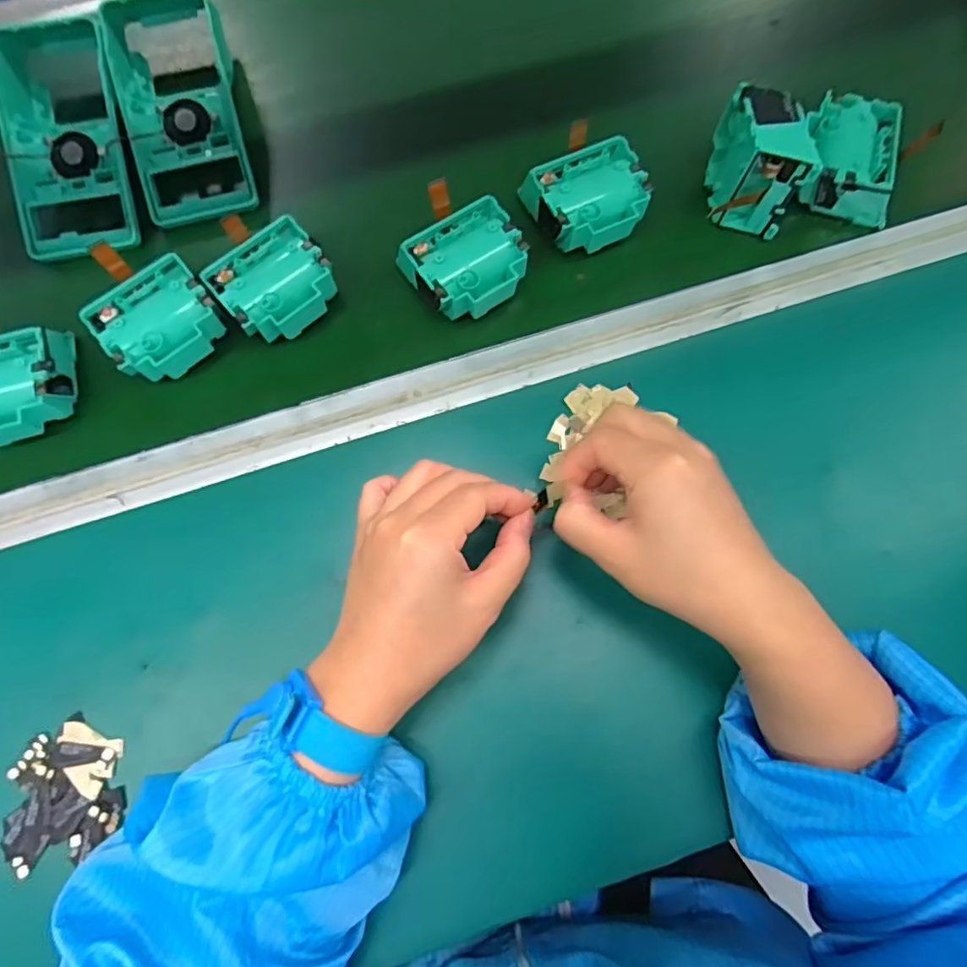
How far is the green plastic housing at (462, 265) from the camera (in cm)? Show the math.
Endpoints: (420, 292), (518, 229)
Actual span ~ 8.1 cm
Span in pixels = sqrt((518 - 420)**2 + (292 - 229)**2) = 117 px
Focal length ~ 580 px
Depth = focal length * actual span / span in pixels = 580 * 8.1 / 117 = 40.2 cm
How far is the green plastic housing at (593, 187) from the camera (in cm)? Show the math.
Endpoints: (537, 225), (647, 172)
Actual span ~ 8.8 cm
Span in pixels = sqrt((647 - 537)**2 + (225 - 172)**2) = 122 px
Depth = focal length * actual span / span in pixels = 580 * 8.8 / 122 = 41.8 cm
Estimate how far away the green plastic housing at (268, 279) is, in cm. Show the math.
Endpoints: (234, 318), (319, 247)
Actual span ~ 7.7 cm
Span in pixels = sqrt((319 - 234)**2 + (318 - 247)**2) = 111 px
Depth = focal length * actual span / span in pixels = 580 * 7.7 / 111 = 40.2 cm
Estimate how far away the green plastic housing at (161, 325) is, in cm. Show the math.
Endpoints: (104, 353), (204, 287)
Actual span ~ 8.1 cm
Span in pixels = sqrt((204 - 104)**2 + (353 - 287)**2) = 120 px
Depth = focal length * actual span / span in pixels = 580 * 8.1 / 120 = 39.1 cm
